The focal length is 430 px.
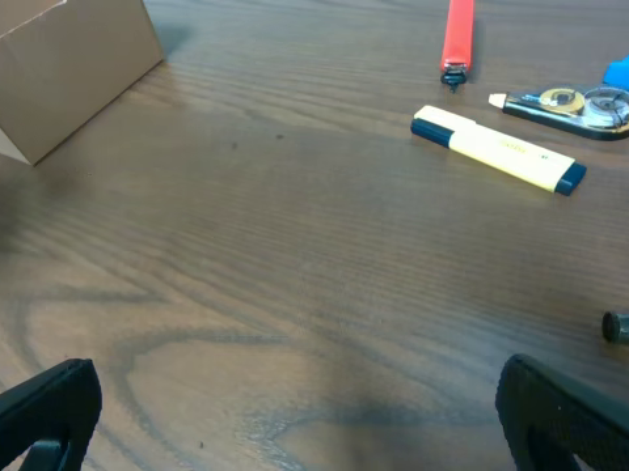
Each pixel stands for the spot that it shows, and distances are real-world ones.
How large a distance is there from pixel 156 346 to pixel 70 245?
0.398 ft

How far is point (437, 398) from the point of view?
0.675 feet

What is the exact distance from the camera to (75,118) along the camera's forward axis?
392 mm

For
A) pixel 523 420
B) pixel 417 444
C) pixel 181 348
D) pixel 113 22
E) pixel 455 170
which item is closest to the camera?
pixel 523 420

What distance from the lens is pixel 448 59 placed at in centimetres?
34.0

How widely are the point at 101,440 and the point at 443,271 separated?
20.5 cm

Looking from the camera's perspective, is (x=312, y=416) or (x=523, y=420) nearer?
(x=523, y=420)

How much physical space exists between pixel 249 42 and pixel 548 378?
467mm

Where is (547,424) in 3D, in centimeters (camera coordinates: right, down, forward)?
(4.3, 3.5, 8.0)

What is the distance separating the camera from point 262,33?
0.47 meters

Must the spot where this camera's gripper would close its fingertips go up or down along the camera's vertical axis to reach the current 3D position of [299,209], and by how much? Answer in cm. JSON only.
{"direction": "up", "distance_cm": 5.2}

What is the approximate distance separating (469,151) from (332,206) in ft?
0.34

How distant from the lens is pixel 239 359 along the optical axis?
0.23 metres

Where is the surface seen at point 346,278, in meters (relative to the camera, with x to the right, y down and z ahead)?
(0.019, 0.025, 0.255)

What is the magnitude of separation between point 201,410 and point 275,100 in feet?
0.90

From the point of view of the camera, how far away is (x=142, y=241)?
11.63 inches

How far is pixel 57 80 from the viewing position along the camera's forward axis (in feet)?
1.19

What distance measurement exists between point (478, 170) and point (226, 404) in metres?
0.22

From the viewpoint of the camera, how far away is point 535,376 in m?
0.08

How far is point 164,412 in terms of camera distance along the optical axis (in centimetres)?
21.6

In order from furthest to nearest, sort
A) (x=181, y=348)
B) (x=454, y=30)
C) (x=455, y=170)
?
(x=454, y=30) → (x=455, y=170) → (x=181, y=348)

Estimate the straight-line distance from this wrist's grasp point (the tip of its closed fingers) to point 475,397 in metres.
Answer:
0.14

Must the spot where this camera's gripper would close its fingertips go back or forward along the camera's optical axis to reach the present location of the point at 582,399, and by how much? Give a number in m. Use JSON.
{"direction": "back", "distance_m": 0.022}

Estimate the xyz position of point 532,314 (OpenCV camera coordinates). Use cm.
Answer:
(11.3, 4.1, 22.6)

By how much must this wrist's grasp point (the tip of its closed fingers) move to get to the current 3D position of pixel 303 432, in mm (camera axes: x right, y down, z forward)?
(-1, 60, 108)

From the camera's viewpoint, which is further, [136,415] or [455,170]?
[455,170]

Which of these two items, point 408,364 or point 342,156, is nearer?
point 408,364
